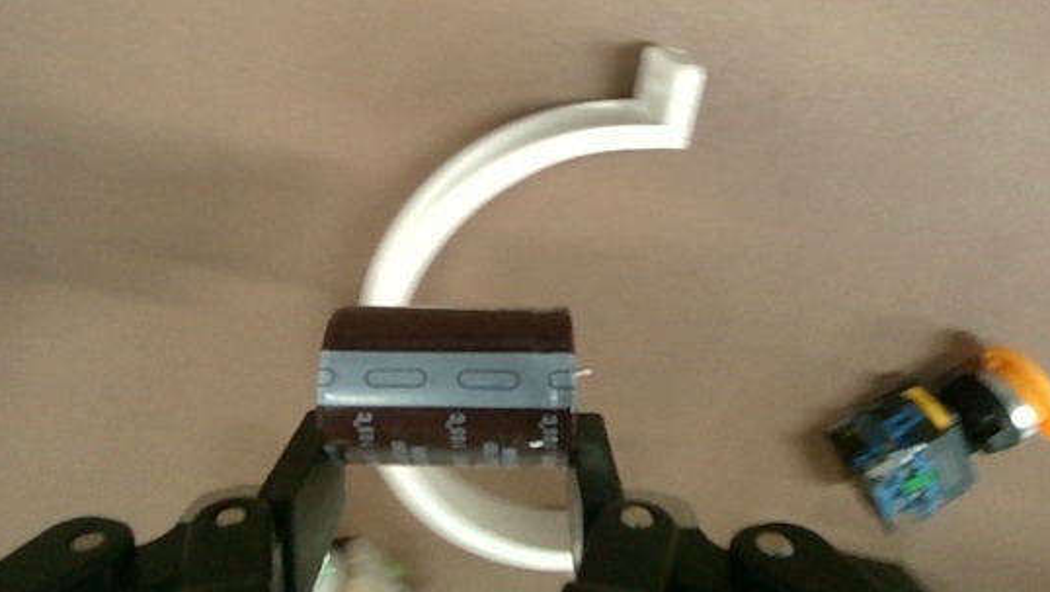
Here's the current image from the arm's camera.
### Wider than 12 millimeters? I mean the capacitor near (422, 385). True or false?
true

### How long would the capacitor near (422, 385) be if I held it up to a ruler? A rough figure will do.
46 millimeters

